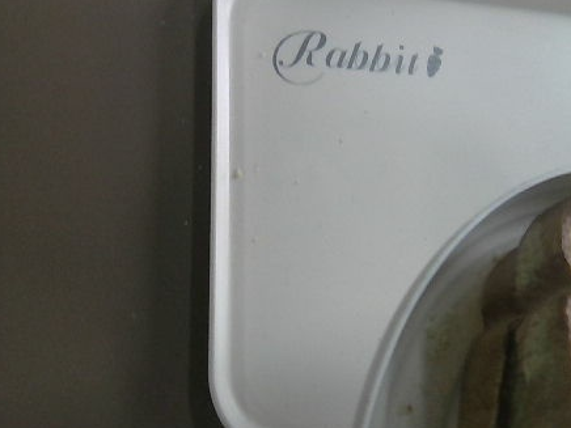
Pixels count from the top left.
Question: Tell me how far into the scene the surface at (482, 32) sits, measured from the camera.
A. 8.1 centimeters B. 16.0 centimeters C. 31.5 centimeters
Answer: C

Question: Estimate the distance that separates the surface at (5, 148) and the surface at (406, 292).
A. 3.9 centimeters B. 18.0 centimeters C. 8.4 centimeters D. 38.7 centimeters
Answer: B

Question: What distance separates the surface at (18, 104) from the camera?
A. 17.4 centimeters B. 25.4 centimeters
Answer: B

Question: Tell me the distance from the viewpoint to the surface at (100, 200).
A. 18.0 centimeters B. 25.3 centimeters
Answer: B

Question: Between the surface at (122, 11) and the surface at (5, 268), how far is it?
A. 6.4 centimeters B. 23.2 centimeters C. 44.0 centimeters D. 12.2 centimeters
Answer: D

